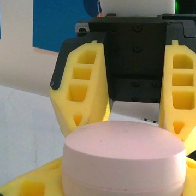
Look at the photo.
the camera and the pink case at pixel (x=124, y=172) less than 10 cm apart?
Yes

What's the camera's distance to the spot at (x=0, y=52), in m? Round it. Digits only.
0.76

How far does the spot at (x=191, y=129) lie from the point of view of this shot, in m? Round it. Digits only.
0.09

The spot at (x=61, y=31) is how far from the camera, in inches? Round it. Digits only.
27

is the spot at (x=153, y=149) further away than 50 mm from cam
Yes

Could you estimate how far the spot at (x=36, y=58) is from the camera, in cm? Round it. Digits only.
74

